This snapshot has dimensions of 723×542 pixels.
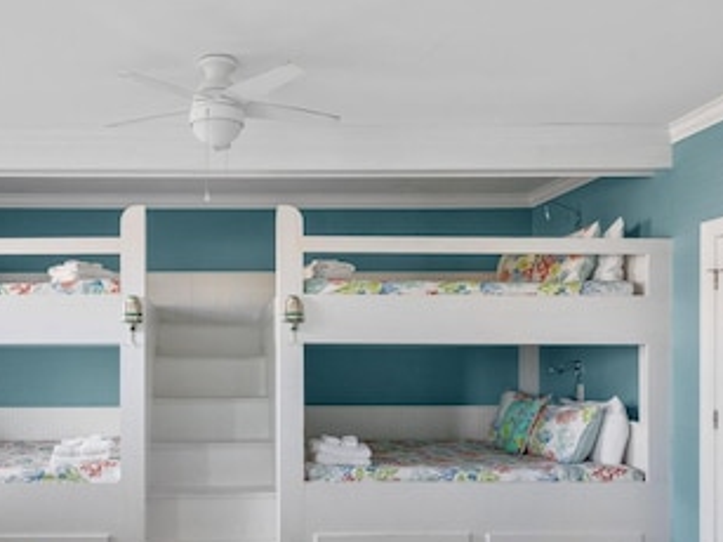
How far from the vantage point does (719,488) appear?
151 inches

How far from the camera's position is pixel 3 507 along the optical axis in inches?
133

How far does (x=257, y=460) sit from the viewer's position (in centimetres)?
399

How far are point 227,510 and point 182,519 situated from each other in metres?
0.24

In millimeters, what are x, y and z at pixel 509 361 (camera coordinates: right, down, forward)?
(1001, 656, 5552)

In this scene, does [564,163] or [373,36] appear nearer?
[373,36]

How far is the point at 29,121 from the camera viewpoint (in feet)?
11.9

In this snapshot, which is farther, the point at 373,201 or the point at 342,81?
the point at 373,201

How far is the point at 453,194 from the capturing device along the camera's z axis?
5477 mm

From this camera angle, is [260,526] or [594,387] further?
[594,387]

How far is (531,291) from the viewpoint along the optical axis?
411cm

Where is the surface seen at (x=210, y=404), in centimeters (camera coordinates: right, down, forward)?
(-86, 76, 418)

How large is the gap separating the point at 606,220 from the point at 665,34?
6.24 feet

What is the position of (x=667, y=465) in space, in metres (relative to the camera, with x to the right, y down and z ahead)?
(1.53, 1.02, 4.15)

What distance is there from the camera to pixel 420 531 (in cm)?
381

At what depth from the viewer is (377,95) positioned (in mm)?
3596

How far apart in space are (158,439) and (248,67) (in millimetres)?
2112

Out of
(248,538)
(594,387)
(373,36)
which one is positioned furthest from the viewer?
(594,387)

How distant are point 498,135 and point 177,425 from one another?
230 cm

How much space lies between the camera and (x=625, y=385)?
4505mm

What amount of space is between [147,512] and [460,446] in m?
2.12

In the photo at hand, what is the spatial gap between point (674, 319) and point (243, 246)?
2.61 m

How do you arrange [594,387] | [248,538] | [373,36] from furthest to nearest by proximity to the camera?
[594,387] > [248,538] > [373,36]
